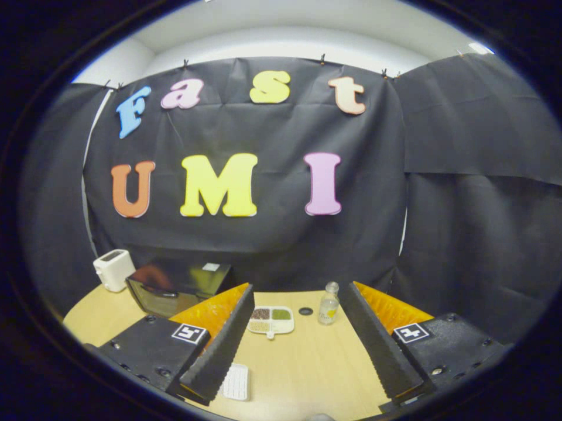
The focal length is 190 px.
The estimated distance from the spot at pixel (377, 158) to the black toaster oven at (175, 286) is 105.0 centimetres.
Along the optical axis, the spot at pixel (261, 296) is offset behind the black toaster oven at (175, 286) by 26.9 centimetres.
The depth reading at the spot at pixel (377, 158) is 82.6 centimetres.
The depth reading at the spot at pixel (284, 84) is 74.9 centimetres.
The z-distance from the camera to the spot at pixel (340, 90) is 75.9 centimetres.
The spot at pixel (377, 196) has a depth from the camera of 84.2 centimetres.
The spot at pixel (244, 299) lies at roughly 12.0 centimetres from the camera.
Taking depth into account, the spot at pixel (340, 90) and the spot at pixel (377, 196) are 68.5 centimetres apart.
